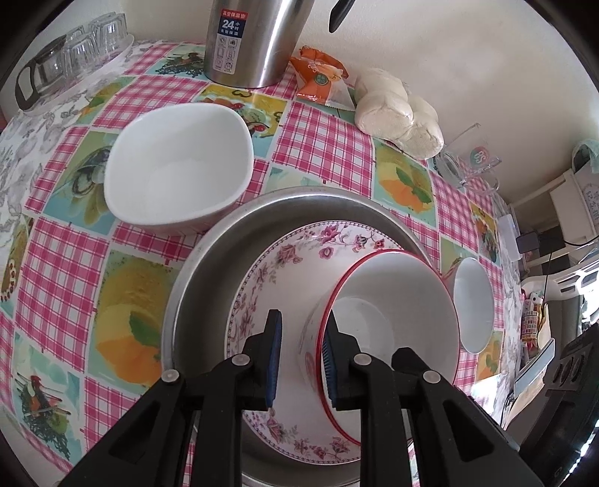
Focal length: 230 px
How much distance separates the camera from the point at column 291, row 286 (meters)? Around 0.162 meters
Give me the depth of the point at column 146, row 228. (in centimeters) Around 12.2 centimeters
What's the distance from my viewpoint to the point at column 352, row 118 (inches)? Around 11.6 inches
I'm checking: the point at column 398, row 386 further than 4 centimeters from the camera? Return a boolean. True
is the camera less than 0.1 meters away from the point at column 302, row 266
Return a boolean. False
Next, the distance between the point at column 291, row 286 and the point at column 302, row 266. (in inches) Around 0.7 inches
